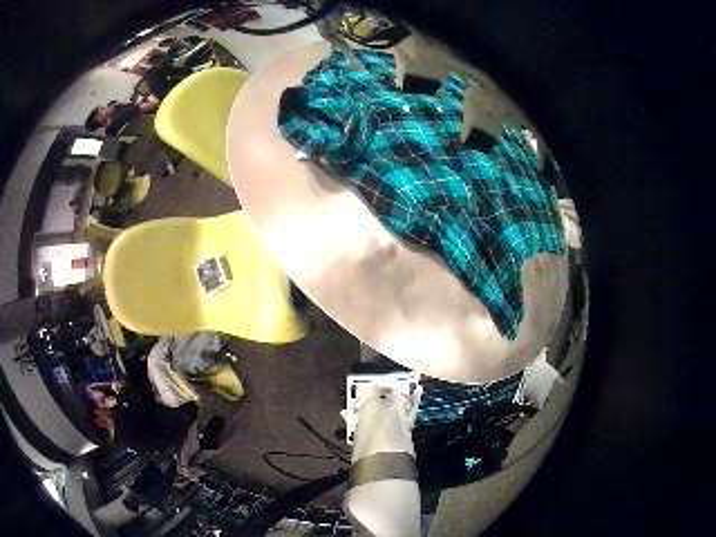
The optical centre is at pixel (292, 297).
distance camera to the round table seen at <336, 258> (cm) = 19
the round table seen at <336, 258>–pixel <227, 352> distance (cm) = 132
distance from camera to pixel <262, 336> (cm) = 61
pixel <327, 289> depth from viewpoint (cm) = 20
depth to pixel <227, 352> (cm) = 127
camera depth of pixel <222, 173> (cm) = 37
distance between pixel <283, 285> and pixel <343, 336> (cm) = 63
true distance pixel <222, 173> to pixel <242, 417> (cm) = 177
